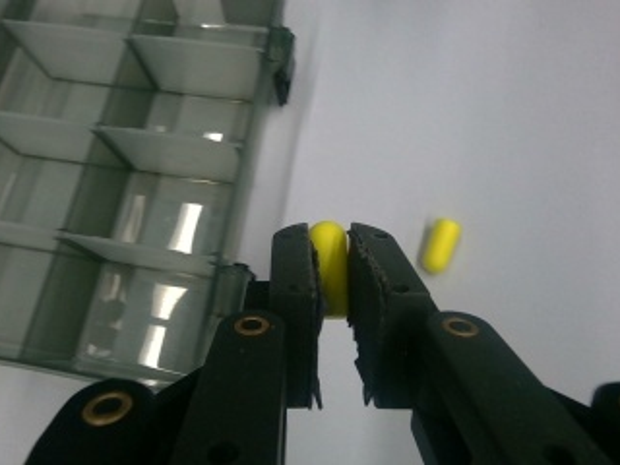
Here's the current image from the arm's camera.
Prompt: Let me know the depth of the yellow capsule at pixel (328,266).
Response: 9.2 centimeters

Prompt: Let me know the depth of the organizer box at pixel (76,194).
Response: 16.8 centimeters

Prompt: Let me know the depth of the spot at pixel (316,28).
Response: 24.2 centimeters

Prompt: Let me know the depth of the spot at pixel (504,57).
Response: 23.8 centimeters

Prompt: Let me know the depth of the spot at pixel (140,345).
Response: 18.9 centimeters

